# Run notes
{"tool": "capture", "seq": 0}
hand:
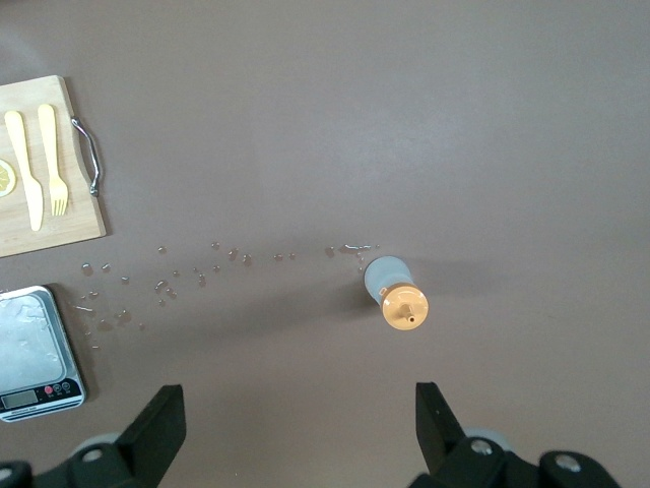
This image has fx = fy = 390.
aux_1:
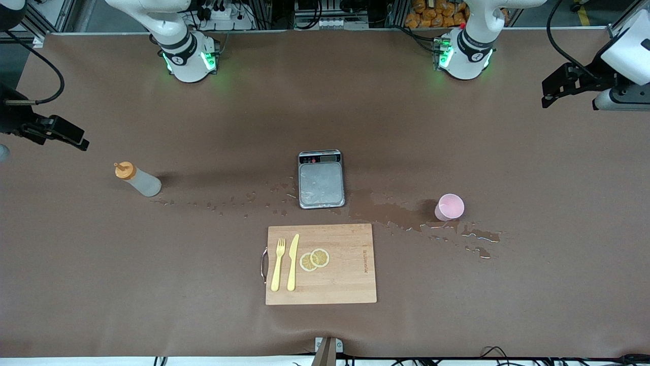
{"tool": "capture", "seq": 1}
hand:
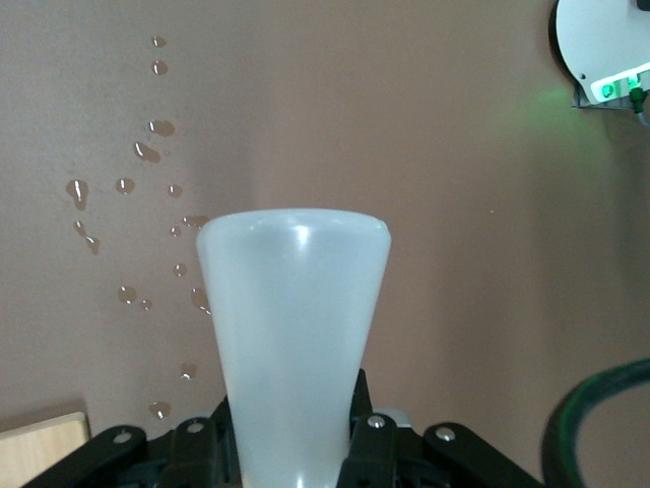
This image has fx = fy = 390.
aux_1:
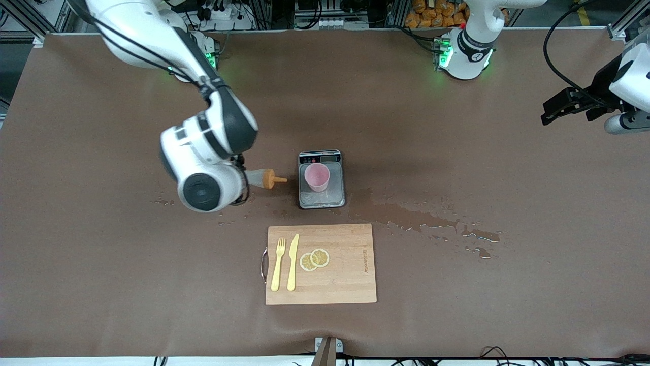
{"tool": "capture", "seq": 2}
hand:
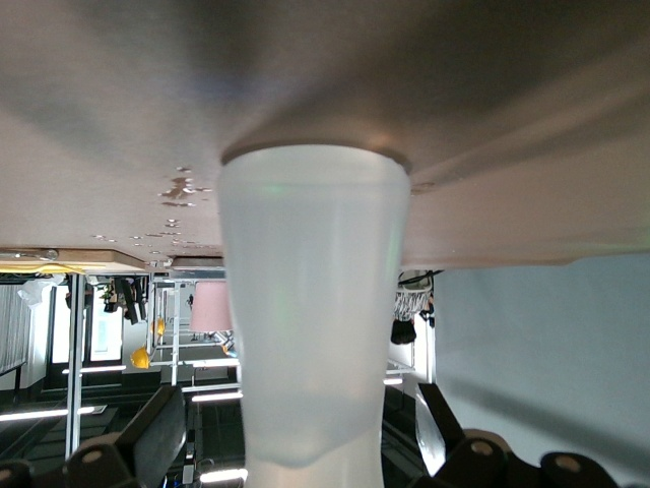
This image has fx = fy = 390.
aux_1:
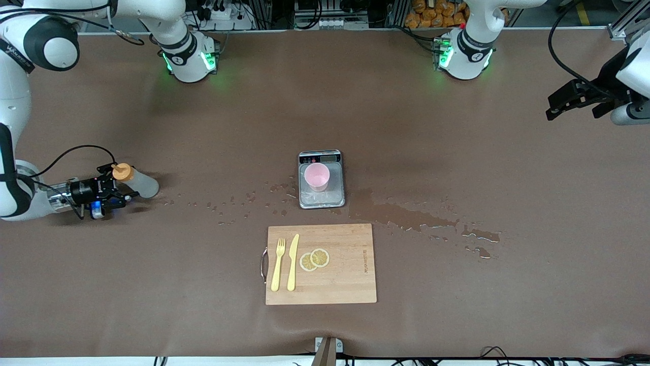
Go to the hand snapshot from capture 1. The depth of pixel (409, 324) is 41.7 cm.
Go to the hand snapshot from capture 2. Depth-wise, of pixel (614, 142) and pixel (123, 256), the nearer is pixel (614, 142).
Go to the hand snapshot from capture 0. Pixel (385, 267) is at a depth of 55.7 cm.
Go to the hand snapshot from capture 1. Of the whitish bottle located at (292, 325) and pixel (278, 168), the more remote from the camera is pixel (278, 168).
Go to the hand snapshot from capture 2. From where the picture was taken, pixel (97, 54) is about 7.2 cm away.
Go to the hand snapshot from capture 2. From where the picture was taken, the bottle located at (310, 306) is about 12.4 cm away.
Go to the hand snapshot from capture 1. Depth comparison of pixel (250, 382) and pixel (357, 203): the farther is pixel (357, 203).
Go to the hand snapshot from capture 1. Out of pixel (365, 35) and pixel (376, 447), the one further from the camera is pixel (365, 35).
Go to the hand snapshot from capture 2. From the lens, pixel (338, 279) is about 12.5 cm away.
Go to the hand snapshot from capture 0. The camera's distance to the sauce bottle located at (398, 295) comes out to 45.0 cm.
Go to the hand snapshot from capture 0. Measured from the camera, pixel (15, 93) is 56.2 cm away.
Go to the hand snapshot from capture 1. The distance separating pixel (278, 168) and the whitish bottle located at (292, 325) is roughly 26.0 cm.
